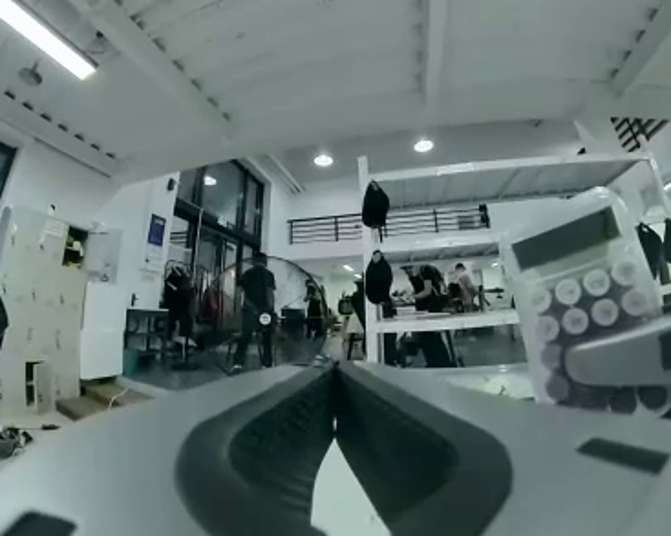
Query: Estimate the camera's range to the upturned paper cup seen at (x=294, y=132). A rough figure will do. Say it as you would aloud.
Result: not visible
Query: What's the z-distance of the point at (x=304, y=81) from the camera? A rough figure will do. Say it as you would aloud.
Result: one hundred ninety-six centimetres
